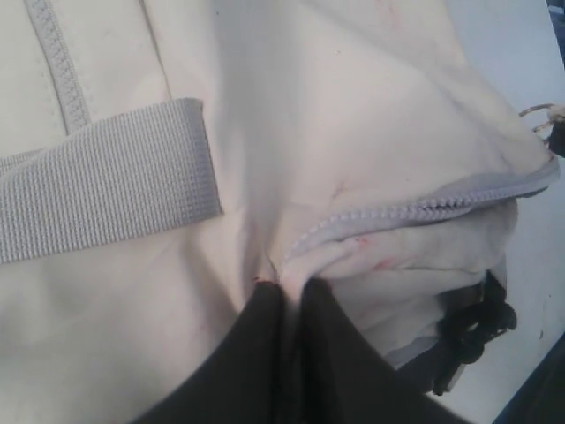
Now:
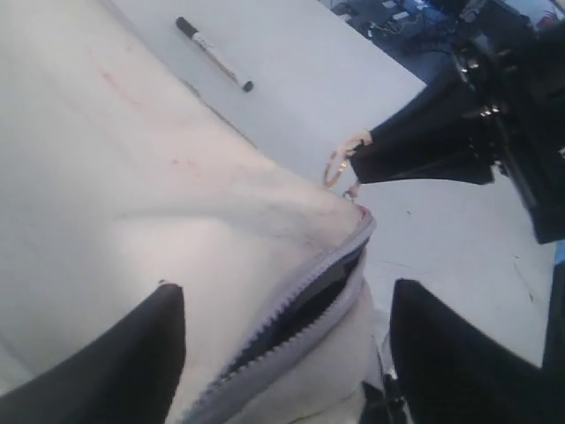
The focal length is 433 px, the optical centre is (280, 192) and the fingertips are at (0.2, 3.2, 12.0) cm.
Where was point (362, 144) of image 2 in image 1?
[564, 120]
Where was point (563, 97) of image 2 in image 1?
out of view
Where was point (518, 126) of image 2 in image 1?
out of view
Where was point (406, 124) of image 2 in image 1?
out of view
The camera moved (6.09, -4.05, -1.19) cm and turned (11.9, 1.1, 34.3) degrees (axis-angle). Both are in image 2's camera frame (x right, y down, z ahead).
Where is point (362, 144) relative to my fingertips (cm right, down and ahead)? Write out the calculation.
Match in image 1: (564, 120)
Lens distortion: small
Without the rotation = (564, 120) rotated by (-11.9, -1.1, -34.3) degrees = (480, 70)
Disparity in x = 480 - 362 = 118 px
Pixels from centre = 480 - 280 = 200 px
Depth = (focal length * move right - pixels from centre * move ahead) / disparity = (433 * 6.09 - 200 * (-1.19)) / 118 = (2636.97 - (-238)) / 118 = 2874.97 / 118 = 24.4 cm
Right of the camera = (x - centre x) * depth / focal length = (362 - 280) * 24.4 / 433 = 4.6 cm
Down from the camera = (y - centre y) * depth / focal length = (144 - 192) * 24.4 / 433 = -2.7 cm
Offset = (right, down, depth) - fingertips = (4.6, -2.7, 24.4) - (0.2, 3.2, 12.0) = (4.4, -5.9, 12.4) cm
Is that point where the fingertips would close? no
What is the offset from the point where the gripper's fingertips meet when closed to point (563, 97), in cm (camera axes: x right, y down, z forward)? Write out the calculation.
Match in image 1: out of view, so can't triangulate
Depth by eye ≈ 18.4 cm
Right of the camera = (x - centre x) * depth / focal length = (563 - 280) * 18.4 / 433 = 12.0 cm
Down from the camera = (y - centre y) * depth / focal length = (97 - 192) * 18.4 / 433 = -4.0 cm
Offset = (right, down, depth) - fingertips = (12.0, -4.0, 18.4) - (0.2, 3.2, 12.0) = (11.8, -7.2, 6.4) cm
Is that point where the fingertips would close? no
